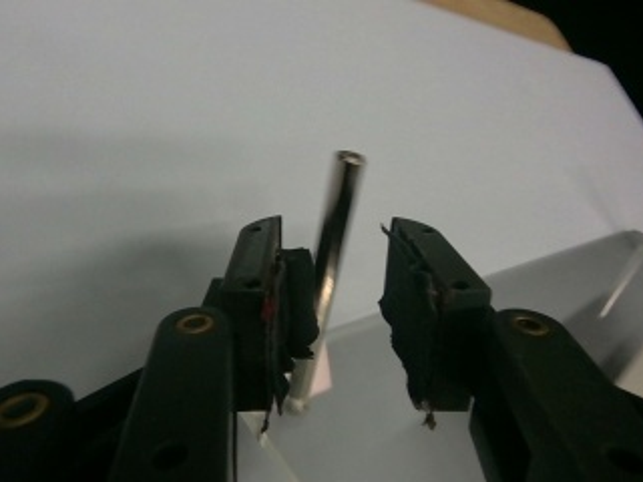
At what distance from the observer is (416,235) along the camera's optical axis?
0.321ft

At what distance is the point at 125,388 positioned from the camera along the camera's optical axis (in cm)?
6.4

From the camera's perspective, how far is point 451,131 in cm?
24.4

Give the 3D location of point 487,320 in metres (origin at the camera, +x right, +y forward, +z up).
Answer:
(0.028, 0.076, -0.013)

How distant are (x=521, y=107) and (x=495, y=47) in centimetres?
5.8

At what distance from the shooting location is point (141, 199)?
4.85 inches

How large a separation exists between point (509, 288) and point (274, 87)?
5.58 inches

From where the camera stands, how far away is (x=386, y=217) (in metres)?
0.18

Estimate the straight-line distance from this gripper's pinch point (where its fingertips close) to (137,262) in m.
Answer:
0.05

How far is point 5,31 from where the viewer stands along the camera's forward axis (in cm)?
12.0

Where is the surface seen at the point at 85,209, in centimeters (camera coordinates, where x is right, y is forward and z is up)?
(-6.3, 11.3, 0.8)

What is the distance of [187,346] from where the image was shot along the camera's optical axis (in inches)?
2.38

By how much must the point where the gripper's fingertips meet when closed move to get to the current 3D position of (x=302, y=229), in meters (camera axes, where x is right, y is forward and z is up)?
(-0.010, 0.041, 0.006)

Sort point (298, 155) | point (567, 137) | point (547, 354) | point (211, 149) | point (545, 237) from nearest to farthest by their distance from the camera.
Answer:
point (547, 354), point (211, 149), point (298, 155), point (545, 237), point (567, 137)

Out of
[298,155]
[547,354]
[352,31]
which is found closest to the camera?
[547,354]

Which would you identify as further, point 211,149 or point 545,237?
point 545,237

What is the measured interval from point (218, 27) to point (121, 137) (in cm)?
7.2

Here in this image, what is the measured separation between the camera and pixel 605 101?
0.45 m

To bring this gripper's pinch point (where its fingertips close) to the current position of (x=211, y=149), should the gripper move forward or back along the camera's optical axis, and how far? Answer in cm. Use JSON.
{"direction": "forward", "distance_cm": 3.3}

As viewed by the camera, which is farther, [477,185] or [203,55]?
[477,185]

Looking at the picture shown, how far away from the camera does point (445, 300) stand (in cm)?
7.7

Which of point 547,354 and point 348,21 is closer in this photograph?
point 547,354

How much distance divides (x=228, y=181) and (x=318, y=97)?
0.229 ft

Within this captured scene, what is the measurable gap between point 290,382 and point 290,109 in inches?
4.44

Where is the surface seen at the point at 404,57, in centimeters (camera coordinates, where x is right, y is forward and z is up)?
(4.7, 24.8, 10.4)

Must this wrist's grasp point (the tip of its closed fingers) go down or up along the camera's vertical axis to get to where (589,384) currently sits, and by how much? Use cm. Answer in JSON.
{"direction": "down", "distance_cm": 1.7}

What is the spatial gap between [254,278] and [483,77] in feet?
0.92
